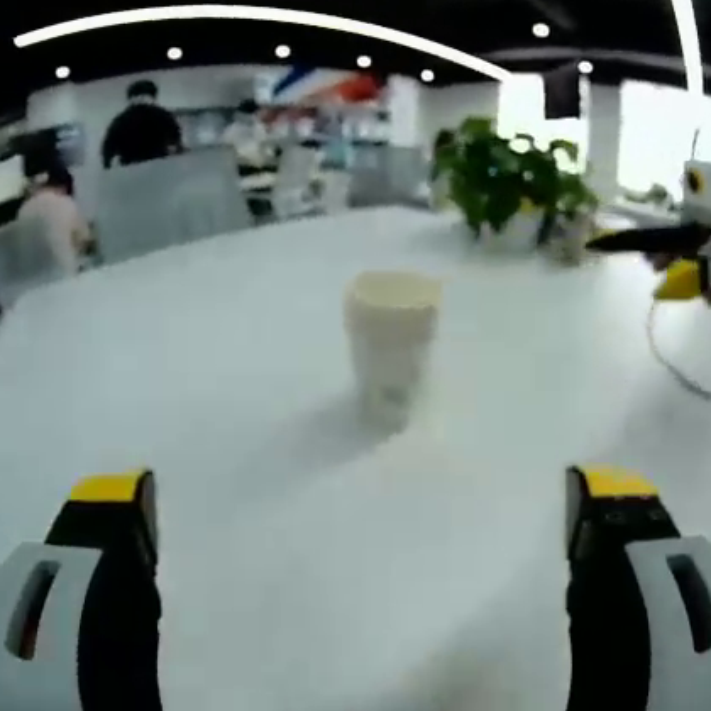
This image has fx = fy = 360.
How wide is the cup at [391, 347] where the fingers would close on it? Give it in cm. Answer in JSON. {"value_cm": 5.5}
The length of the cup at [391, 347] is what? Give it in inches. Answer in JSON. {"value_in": 5.0}
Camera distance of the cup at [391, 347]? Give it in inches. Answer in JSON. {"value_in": 9.8}
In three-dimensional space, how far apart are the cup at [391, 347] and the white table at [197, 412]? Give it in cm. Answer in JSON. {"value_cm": 19.2}
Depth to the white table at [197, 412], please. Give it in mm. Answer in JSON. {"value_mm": 307}
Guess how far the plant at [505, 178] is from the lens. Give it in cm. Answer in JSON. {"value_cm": 64.5}
